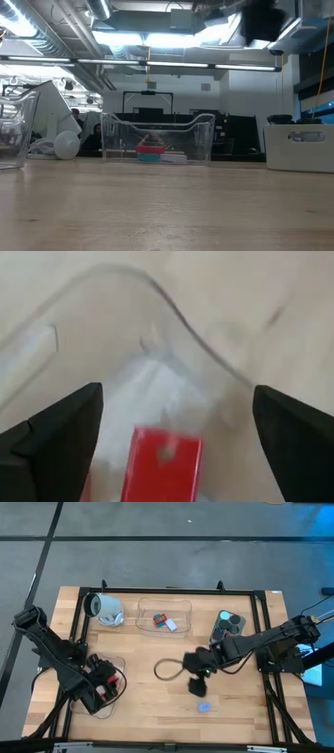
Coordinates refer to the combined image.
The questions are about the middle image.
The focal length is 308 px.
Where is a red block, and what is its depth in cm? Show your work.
Location: (162, 469)
Endpoints: (127, 468), (198, 476)
Apparent size = √((198 - 127)² + (476 - 468)²) = 71 px
Actual size ≈ 4.3 cm
Distance = focal length · actual size / apparent size = 308 · 4.3 / 71 = 18.7 cm
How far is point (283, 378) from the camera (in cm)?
22.3
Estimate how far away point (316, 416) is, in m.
0.079
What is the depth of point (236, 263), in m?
0.250
